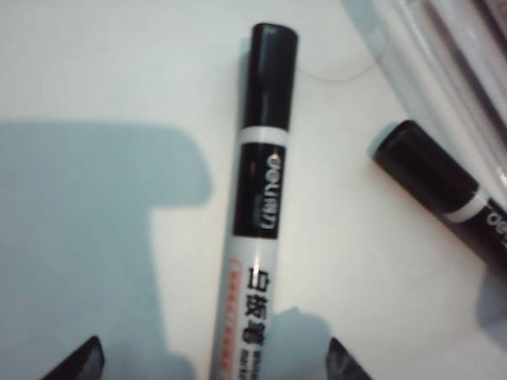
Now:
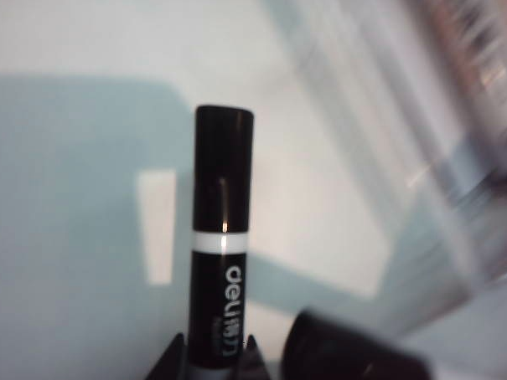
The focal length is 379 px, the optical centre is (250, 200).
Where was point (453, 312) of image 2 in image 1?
out of view
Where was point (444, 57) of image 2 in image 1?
out of view
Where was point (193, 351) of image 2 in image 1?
on the gripper
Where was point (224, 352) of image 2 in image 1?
on the gripper
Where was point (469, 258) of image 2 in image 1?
out of view
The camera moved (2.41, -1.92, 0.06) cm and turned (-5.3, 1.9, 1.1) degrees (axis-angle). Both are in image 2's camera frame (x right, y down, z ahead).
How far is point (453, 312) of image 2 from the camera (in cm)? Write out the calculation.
Match in image 1: out of view, so can't triangulate
Depth by eye: about 14.7 cm
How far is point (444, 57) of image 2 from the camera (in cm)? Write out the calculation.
Match in image 1: out of view, so can't triangulate
Depth by eye: about 11.9 cm
